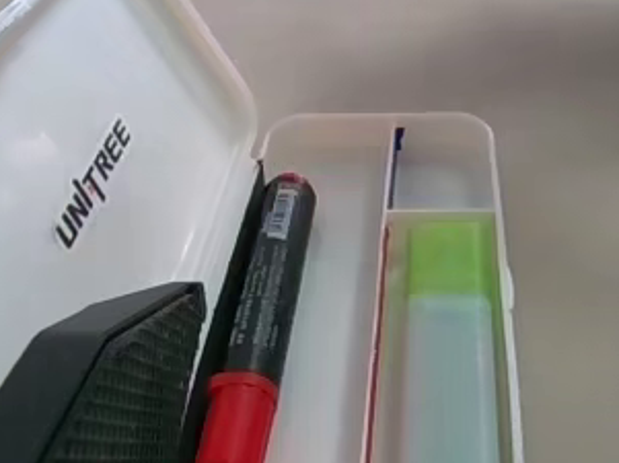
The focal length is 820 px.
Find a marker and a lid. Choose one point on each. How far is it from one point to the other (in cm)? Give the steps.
Marker: at (245, 389), depth ≈ 21.0 cm
Lid: at (70, 167), depth ≈ 20.0 cm
Offset in the image plane ≈ 7.0 cm
Depth offset = 21.0 − 20.0 = 1.0 cm
Distance = √(offset in the image plane² + depth offset²) = √(7.0² + 1.0²) = 7.1 cm
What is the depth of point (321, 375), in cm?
23.1
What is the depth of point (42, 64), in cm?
20.2
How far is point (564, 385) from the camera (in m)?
0.23
